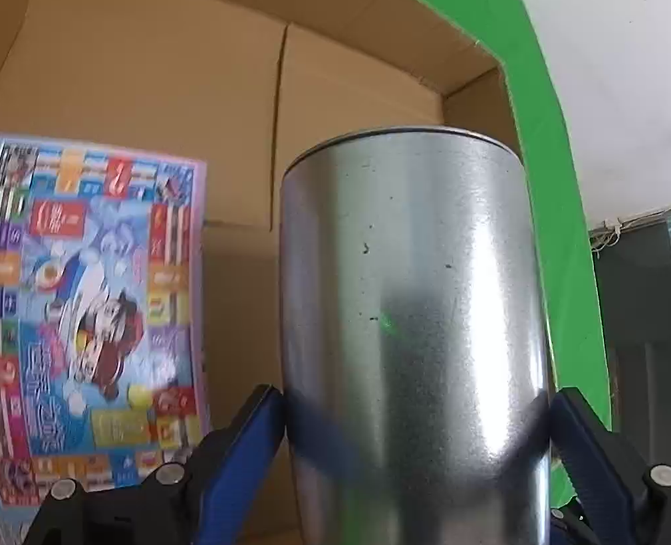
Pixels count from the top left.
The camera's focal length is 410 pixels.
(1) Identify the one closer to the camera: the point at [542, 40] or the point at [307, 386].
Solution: the point at [307, 386]
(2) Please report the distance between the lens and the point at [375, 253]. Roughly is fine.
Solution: 10 centimetres
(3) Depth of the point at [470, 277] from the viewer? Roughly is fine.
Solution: 9 centimetres
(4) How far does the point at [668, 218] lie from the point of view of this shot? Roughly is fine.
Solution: 162 centimetres
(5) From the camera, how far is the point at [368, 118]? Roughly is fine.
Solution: 29 centimetres
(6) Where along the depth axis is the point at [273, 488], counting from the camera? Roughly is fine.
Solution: 19 centimetres
